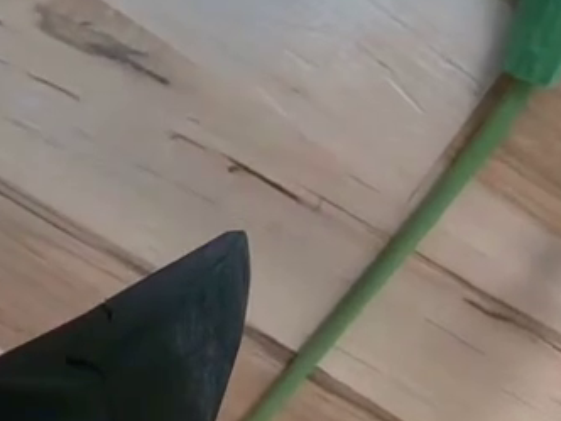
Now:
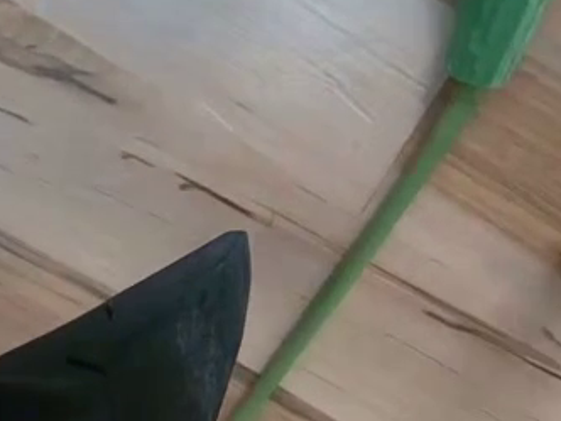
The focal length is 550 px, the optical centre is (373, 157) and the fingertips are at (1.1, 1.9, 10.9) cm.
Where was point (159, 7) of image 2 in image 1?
out of view
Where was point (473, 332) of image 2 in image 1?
[511, 320]
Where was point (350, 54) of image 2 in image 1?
[407, 46]
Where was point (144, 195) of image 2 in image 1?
[192, 175]
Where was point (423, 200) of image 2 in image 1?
[469, 193]
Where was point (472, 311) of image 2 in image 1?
[510, 301]
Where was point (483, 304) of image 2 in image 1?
[521, 295]
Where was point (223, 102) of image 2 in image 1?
[278, 87]
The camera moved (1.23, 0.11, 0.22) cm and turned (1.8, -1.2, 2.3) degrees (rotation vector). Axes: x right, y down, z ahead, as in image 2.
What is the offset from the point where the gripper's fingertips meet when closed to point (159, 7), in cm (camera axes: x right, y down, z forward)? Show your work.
Same point in image 1: out of view, so can't triangulate
Estimated depth ≈ 10.7 cm
Right of the camera = (x - centre x) * depth / focal length = (159 - 373) * 10.7 / 550 = -4.2 cm
Down from the camera = (y - centre y) * depth / focal length = (7 - 157) * 10.7 / 550 = -2.9 cm
Offset = (right, down, depth) - fingertips = (-4.2, -2.9, 10.7) - (1.1, 1.9, 10.9) = (-5.3, -4.8, -0.2) cm
Would the fingertips close on that exact spot? no
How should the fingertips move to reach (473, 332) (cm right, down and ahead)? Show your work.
Same point in image 1: (511, 320)
Lens distortion: small
With the camera's turn undone = (511, 320) rotated by (-1.8, 1.2, -2.3) degrees = (532, 334)
Disparity in x = 532 - 473 = 59 px
Pixels from centre = 532 - 373 = 159 px
Depth = (focal length * move right - pixels from centre * move ahead) / disparity = (550 * 1.23 - 159 * 0.22) / 59 = (676.5 - 34.98) / 59 = 641.52 / 59 = 10.9 cm
Right of the camera = (x - centre x) * depth / focal length = (473 - 373) * 10.9 / 550 = 2.0 cm
Down from the camera = (y - centre y) * depth / focal length = (332 - 157) * 10.9 / 550 = 3.5 cm
Offset = (right, down, depth) - fingertips = (2.0, 3.5, 10.9) - (1.1, 1.9, 10.9) = (0.9, 1.6, 0.0) cm
Would the fingertips close on that exact spot? maybe
